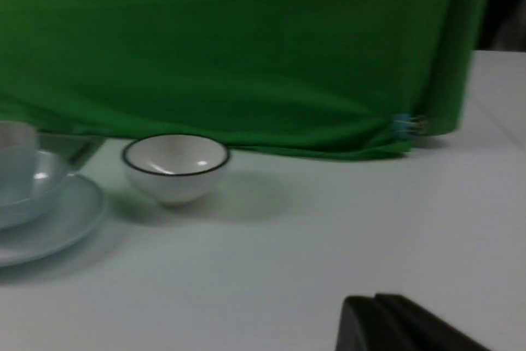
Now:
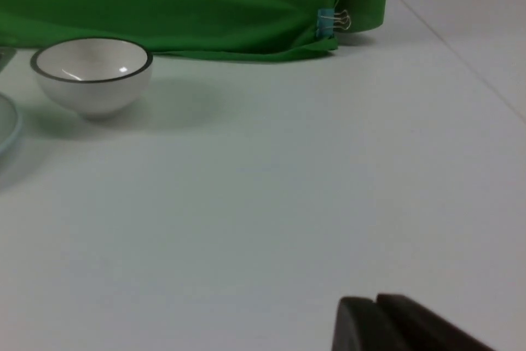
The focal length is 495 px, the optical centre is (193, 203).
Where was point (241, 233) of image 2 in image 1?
[310, 335]
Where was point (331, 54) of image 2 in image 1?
[404, 155]
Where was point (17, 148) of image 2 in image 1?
[100, 232]
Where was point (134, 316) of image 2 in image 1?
out of view
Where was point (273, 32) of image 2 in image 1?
[348, 133]
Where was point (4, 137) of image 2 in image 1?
[90, 221]
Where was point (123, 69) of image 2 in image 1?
[202, 163]
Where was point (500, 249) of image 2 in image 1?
out of view
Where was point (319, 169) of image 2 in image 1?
[393, 274]
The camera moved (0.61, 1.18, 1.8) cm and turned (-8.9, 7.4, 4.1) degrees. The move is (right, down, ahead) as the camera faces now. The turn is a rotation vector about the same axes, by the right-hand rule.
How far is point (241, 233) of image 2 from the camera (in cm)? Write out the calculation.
Same point in image 1: (310, 335)
Lens distortion: small
Corrected for the turn = (310, 335) rotated by (8.9, -7.4, -4.1) degrees = (248, 247)
Parallax in y = 247 - 233 = 14 px
Pixels from centre = 247 - 203 = 44 px
Depth = (focal length * move down - pixels from centre * move ahead) / parallax = (495 * 1.18 - 44 * 1.8) / 14 = (584.1 - 79.2) / 14 = 504.9 / 14 = 36.1 cm
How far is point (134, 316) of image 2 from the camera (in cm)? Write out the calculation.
Same point in image 1: out of view, so can't triangulate
Estimated depth ≈ 29.4 cm
